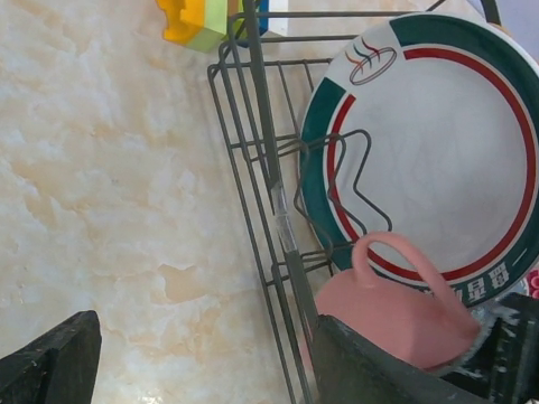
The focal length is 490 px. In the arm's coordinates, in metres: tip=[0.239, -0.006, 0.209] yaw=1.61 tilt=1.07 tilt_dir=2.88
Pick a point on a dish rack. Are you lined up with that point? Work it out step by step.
Dish rack: pixel (262, 114)
Spot straight below the gripper: (61, 326)
Offset right in the picture ≈ 0.088 m
Offset up in the picture ≈ 0.125 m
Picture right, in the arm's axes = (cos(yaw), sin(yaw)) = (cos(1.61), sin(1.61)) = (-0.039, 0.999)
Picture up, in the arm's axes = (-sin(yaw), cos(yaw)) = (-0.999, -0.039)
Move = offset right × picture right + offset up × picture up = 0.088 × (-0.039, 0.999) + 0.125 × (-0.999, -0.039) = (-0.128, 0.083) m
New position = tip + move = (0.239, -0.006) + (-0.128, 0.083) = (0.111, 0.077) m
Distance to move = √((-0.128)² + 0.083²) = 0.153 m
Lined up (within 0.02 m)? 0.153 ≥ 0.02, so no
